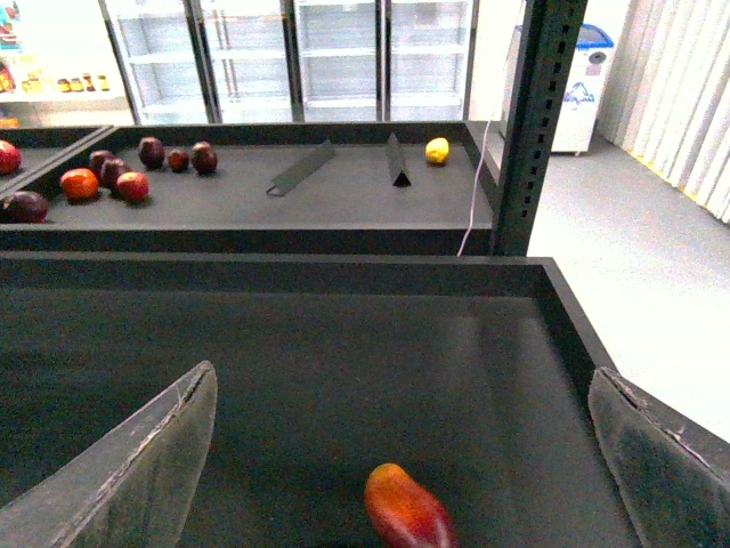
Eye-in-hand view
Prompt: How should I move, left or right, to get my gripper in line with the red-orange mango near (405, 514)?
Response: Right.

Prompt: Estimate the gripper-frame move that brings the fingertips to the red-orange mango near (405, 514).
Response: Right 0.031 m, then down 0.350 m, then forward 0.192 m.

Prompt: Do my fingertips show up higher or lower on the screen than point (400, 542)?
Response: Higher.

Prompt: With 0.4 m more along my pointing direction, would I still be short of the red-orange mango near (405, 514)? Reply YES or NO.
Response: NO.

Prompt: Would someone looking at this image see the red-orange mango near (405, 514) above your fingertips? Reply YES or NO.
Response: NO.

